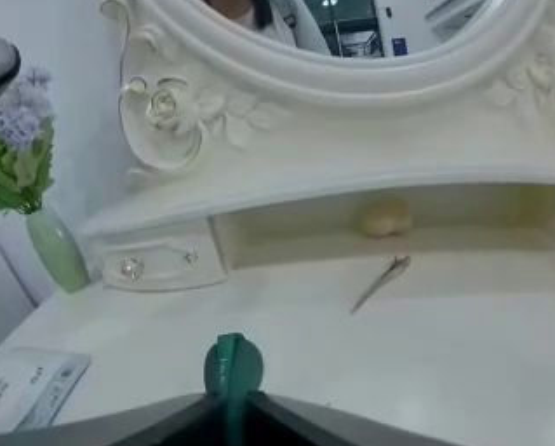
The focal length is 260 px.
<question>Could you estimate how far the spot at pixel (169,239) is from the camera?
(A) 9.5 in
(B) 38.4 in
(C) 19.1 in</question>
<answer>(A) 9.5 in</answer>
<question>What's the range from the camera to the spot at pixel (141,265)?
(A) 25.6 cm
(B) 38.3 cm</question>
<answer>(A) 25.6 cm</answer>
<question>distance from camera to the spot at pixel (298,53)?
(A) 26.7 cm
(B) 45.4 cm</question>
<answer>(A) 26.7 cm</answer>
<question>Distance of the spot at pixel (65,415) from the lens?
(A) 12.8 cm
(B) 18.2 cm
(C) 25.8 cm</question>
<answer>(A) 12.8 cm</answer>
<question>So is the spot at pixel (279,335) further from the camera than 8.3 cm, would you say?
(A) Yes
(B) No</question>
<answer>(A) Yes</answer>
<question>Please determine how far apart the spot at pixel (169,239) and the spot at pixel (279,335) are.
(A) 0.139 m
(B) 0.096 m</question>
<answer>(A) 0.139 m</answer>
